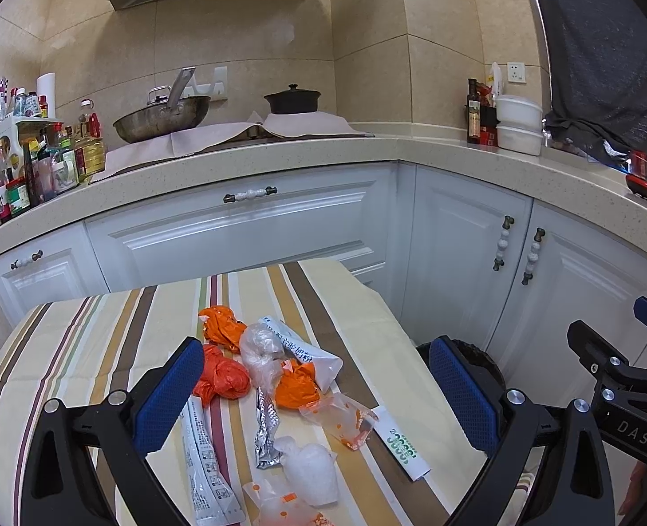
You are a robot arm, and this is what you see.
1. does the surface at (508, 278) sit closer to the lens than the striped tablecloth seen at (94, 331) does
no
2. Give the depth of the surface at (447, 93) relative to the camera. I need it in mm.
759
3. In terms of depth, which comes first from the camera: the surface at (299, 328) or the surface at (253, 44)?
surface at (299, 328)
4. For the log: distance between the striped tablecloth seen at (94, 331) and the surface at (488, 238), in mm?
785
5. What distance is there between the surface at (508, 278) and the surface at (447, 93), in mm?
688
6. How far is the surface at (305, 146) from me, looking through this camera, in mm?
561
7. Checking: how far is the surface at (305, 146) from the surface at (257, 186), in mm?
137
